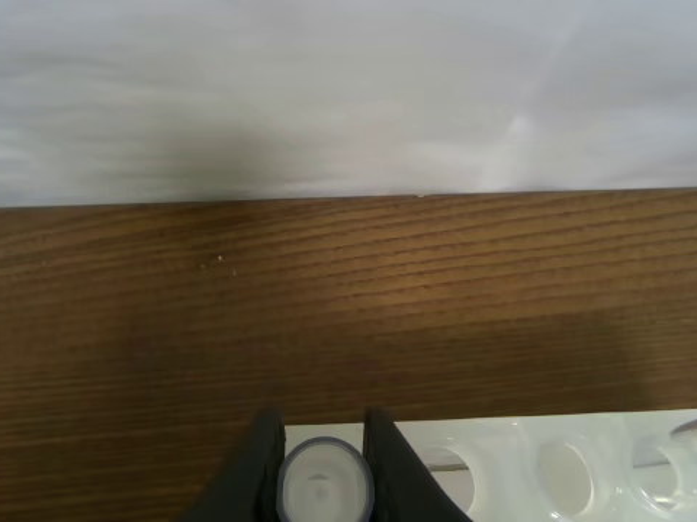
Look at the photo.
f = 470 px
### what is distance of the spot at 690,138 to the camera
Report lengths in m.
0.265 meters

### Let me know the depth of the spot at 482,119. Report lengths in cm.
23.4 centimeters

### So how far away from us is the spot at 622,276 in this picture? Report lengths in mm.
267 millimeters

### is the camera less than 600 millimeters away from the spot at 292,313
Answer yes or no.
Yes

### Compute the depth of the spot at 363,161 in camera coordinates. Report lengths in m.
0.250 meters

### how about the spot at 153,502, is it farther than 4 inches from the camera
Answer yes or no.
Yes

